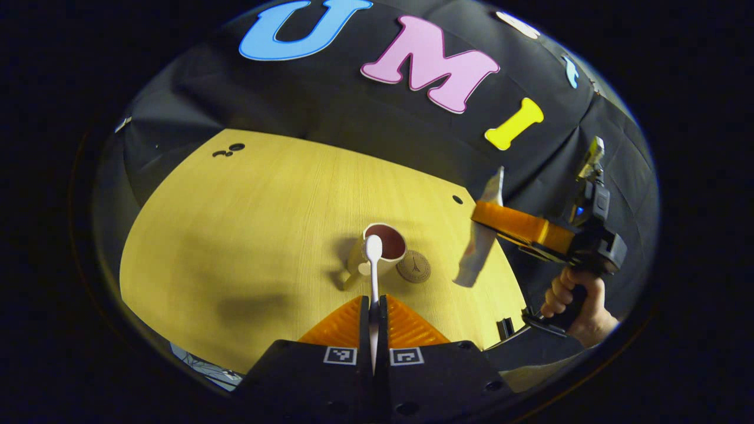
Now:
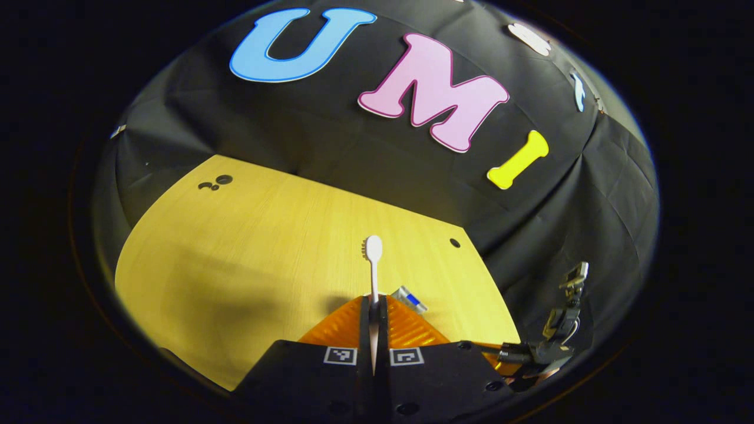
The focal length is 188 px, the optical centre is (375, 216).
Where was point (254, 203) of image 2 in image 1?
[268, 164]
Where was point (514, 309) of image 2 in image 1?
[519, 273]
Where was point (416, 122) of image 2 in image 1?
[414, 87]
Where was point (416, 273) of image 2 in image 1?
[422, 227]
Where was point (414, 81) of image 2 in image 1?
[410, 54]
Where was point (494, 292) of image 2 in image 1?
[498, 250]
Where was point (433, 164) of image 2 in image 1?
[433, 124]
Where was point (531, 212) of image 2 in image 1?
[531, 176]
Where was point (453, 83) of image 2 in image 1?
[446, 56]
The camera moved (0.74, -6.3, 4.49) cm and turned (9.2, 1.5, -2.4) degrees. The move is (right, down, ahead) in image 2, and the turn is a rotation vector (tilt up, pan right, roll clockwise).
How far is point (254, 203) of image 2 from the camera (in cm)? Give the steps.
Match in image 1: (268, 164)
Lens distortion: too large to triangulate
Estimated depth ≈ 40.3 cm
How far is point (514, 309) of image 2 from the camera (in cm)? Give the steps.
Match in image 1: (519, 273)
Lens distortion: too large to triangulate
Estimated depth ≈ 67.3 cm
